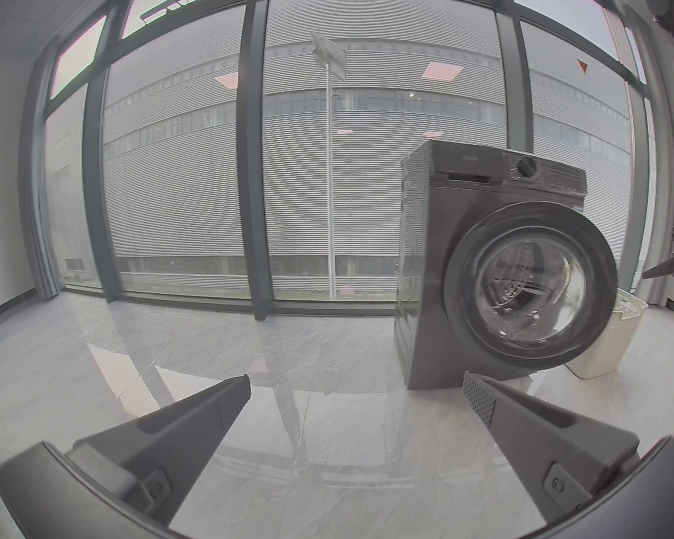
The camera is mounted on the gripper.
Query: At what distance from the camera does the spot at column 508, row 207 appear in cm? Tell me briefly.
Result: About 51.5 centimetres.
Query: Work out how far the spot at column 276, row 159 is from the camera's viewpoint. Measure in cm. Answer in a sentence.
Result: That's 114.5 centimetres.
Query: How much distance separates the camera from the spot at column 313, row 106 in cm? Answer in a sentence.
Result: It's roughly 103.4 centimetres from the lens.
Query: Are the camera and the spot at column 291, row 309 less than 54 centimetres apart? (yes/no)
Result: No.
Query: Estimate how far from the lens the spot at column 317, row 296 is. Measure in cm. Tell me briefly.
Result: Approximately 138.4 centimetres.
Query: how far away is the spot at column 333, row 244 from the camera in this shot
Measure in cm. Tell me briefly.
Result: 127.0 centimetres, roughly.
Query: How far away from the viewer does the spot at column 275, row 453 sit in cm? Answer in a sentence.
Result: Its depth is about 54.9 centimetres.
